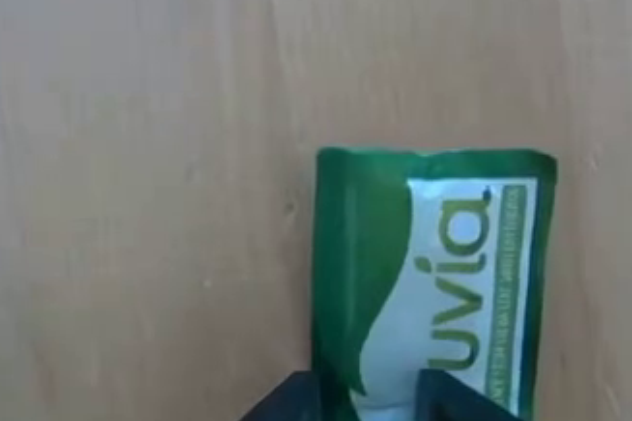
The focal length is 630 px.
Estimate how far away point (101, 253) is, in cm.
8.9
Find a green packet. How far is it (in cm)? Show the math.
Pixel: (430, 240)
Edges: (314, 299), (540, 304)
Apparent span = sqrt((540 - 314)^2 + (304 - 299)^2) = 226 px
True span ≈ 3.2 cm
Distance from the camera = focal length * true span / apparent span = 630 * 3.2 / 226 = 8.9 cm
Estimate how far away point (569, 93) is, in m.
0.087
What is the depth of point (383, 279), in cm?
8.5
